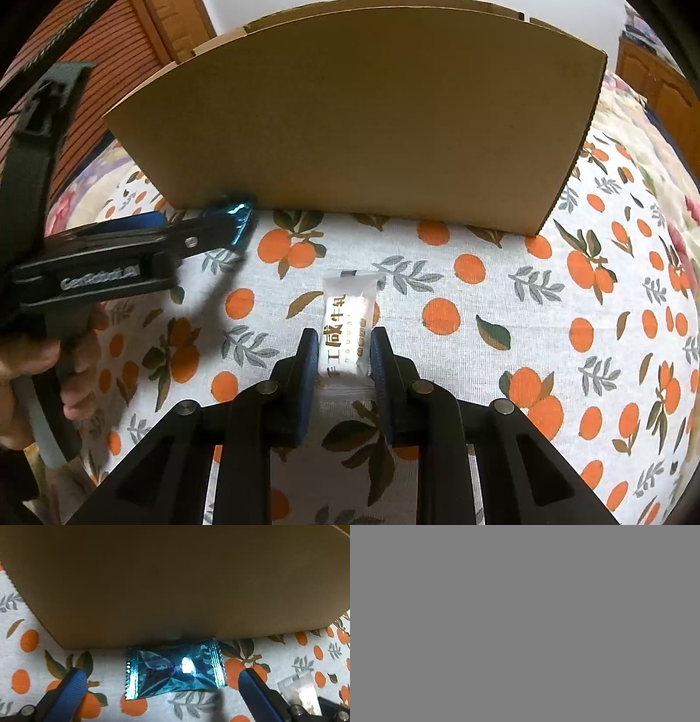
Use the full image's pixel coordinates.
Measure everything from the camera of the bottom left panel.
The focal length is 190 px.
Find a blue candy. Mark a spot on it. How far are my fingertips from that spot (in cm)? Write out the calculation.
Where the fingertips would meet: pixel (163, 665), depth: about 13.1 cm
Blue candy: pixel (175, 672), depth: about 12.5 cm
Forward = object depth - fingertip depth = 12.5 - 13.1 = -0.6 cm
Right of the fingertips: about 0.8 cm
Down from the fingertips: about 0.3 cm
Distance = sqrt(forward^2 + right^2 + down^2) = sqrt((-0.6)^2 + 0.8^2 + 0.3^2) = 1.0 cm
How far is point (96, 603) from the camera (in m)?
0.085
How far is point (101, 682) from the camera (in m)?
0.125
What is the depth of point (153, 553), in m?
0.063
